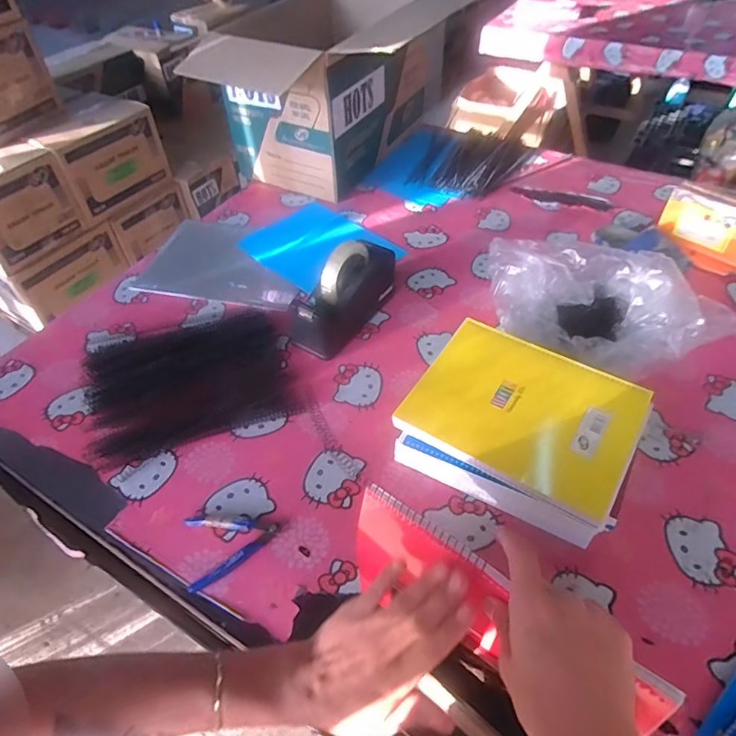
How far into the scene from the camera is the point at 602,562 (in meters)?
0.586

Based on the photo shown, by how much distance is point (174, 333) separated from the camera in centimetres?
87.6

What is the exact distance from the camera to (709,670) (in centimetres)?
51.2

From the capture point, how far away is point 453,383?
25.55 inches

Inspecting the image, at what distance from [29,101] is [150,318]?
5.639 ft

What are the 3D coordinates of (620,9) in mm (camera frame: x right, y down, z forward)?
(1080, -1531, 2173)

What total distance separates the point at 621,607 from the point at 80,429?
2.435 feet

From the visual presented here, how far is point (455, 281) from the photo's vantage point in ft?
3.112

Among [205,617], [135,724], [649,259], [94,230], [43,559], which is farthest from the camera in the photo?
[94,230]

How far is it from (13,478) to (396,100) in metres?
1.118

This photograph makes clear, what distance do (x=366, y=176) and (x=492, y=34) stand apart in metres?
1.363

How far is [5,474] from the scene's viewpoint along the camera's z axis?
2.322ft

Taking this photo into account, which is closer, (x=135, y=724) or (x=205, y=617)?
(x=135, y=724)

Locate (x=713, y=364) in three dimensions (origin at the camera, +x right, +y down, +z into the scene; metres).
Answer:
(0.529, -0.005, 0.780)

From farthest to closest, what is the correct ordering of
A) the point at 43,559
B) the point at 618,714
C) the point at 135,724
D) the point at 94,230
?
the point at 94,230
the point at 43,559
the point at 135,724
the point at 618,714

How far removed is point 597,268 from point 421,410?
42.7 centimetres

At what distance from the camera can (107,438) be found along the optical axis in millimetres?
730

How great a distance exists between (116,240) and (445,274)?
1.734 m

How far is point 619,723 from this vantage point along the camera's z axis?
286mm

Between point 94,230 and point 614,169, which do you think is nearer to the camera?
point 614,169

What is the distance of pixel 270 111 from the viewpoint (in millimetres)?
1085

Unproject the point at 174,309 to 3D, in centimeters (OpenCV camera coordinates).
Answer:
(-34.7, -10.5, 91.3)

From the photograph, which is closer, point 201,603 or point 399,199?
point 201,603
